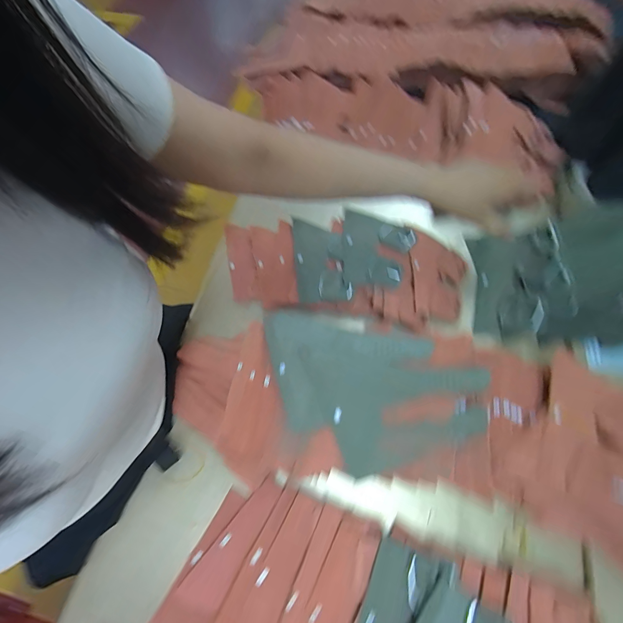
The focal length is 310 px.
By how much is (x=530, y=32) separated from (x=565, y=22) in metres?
0.071

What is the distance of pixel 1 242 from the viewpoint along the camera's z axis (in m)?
0.160

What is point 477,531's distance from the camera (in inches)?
13.65

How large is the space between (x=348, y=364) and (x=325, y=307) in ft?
0.352

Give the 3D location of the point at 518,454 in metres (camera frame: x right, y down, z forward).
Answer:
(0.214, 0.148, 0.325)

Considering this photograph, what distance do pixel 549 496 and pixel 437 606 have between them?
150 mm

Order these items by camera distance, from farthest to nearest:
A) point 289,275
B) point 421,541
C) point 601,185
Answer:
point 601,185 > point 289,275 > point 421,541

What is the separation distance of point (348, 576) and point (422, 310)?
316 millimetres

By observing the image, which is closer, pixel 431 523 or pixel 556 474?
pixel 556 474

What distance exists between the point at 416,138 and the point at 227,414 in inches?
20.85

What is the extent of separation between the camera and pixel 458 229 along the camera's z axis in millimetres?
497

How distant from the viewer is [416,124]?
1.771 feet

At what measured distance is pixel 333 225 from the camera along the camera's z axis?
1.647ft

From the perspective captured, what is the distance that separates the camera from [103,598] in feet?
1.104

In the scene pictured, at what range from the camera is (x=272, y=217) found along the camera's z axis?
51.7 centimetres

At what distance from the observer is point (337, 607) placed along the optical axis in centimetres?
30.6

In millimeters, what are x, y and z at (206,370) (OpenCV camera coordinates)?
(-139, 78, 416)

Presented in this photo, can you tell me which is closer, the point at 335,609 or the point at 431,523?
the point at 335,609

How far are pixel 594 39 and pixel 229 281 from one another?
2.493 ft

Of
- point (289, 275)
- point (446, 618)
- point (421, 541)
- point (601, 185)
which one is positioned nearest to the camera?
point (446, 618)

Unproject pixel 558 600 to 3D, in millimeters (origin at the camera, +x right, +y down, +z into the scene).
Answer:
(238, 279, 303)

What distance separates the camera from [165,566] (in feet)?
1.152

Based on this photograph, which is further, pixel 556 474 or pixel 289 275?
pixel 289 275
